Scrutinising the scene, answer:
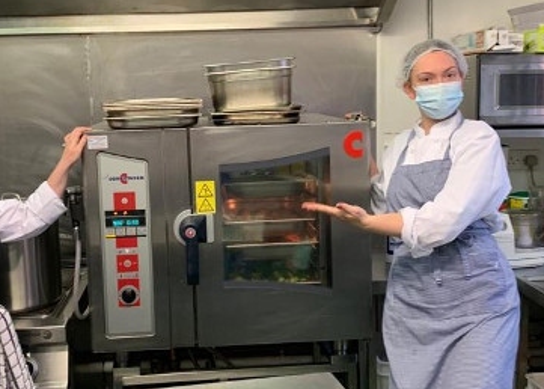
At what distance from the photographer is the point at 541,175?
11.0 ft

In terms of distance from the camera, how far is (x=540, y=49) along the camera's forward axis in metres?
2.87

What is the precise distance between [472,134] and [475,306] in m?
0.52

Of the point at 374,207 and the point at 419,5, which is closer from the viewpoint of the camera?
the point at 374,207

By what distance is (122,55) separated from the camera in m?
3.01

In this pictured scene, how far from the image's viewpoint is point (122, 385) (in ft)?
8.16

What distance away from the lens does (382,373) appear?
282 cm

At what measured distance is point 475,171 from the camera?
2.21 m

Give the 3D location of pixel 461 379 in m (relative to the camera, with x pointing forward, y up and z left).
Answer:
(2.22, -0.55, -0.56)

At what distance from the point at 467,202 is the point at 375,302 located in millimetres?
793

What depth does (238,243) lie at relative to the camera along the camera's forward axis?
97.9 inches

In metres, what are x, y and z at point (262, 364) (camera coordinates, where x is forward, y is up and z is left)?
(2.68, -0.62, 0.03)

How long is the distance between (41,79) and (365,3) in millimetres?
1395

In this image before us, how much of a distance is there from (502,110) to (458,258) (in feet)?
2.80

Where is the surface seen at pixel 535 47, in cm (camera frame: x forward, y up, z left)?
(288, 57, -101)

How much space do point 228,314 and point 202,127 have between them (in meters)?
0.64

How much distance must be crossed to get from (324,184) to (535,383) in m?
1.11

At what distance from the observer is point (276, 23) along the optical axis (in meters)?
3.07

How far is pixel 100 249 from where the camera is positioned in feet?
7.75

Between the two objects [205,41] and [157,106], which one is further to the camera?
[205,41]

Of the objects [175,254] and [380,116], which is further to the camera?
[380,116]
